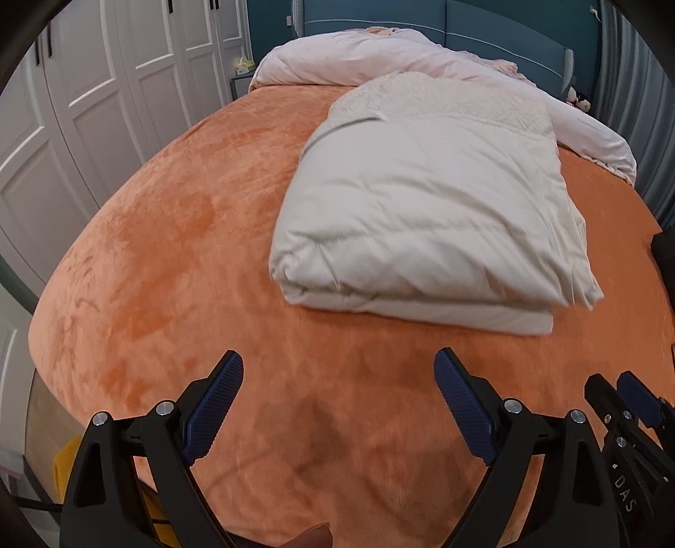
- proximity winner point <345, 224> vs the orange bed at <169, 261>: point <345, 224>
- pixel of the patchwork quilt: not found
- range to point <516, 318> (inches): 7.3
- camera-to-point <174, 234> distance (inches): 11.1
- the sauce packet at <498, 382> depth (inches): can't see any sauce packet
